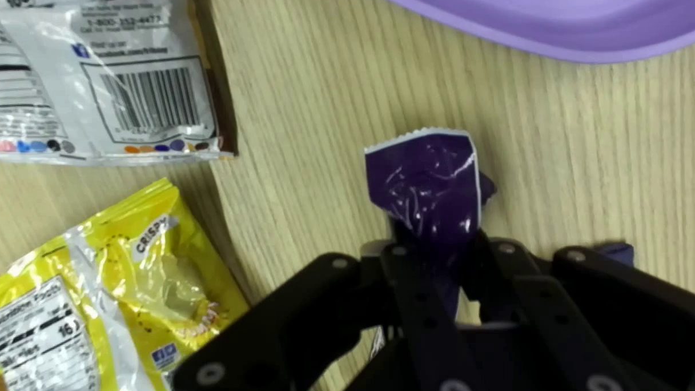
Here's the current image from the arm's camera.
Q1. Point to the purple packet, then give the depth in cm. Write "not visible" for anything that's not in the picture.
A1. (x=430, y=180), 14cm

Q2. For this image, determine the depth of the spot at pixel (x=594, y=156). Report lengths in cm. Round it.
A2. about 17cm

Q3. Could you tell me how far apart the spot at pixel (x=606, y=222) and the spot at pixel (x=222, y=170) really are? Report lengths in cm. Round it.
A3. about 17cm

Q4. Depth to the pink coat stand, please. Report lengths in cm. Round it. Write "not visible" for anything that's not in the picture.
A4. not visible

